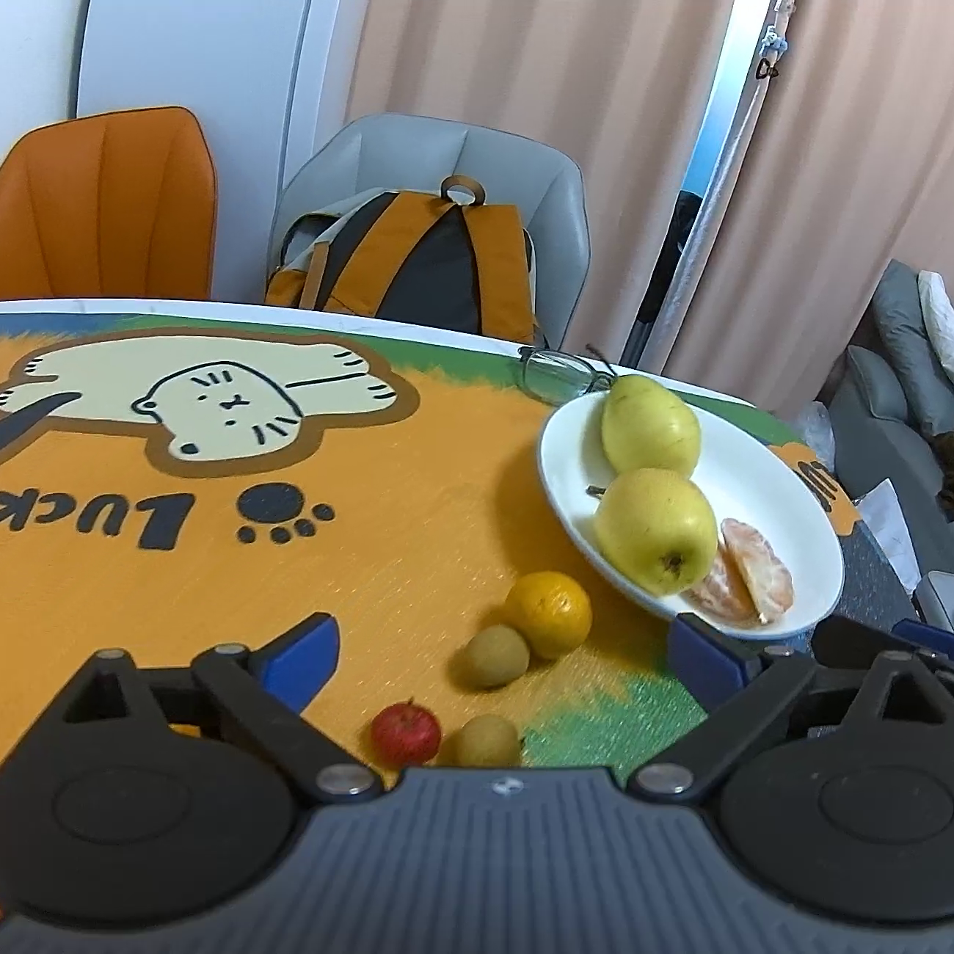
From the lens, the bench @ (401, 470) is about 32 centimetres away.
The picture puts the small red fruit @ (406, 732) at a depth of 18 centimetres.
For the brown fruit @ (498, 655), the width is 3 centimetres.
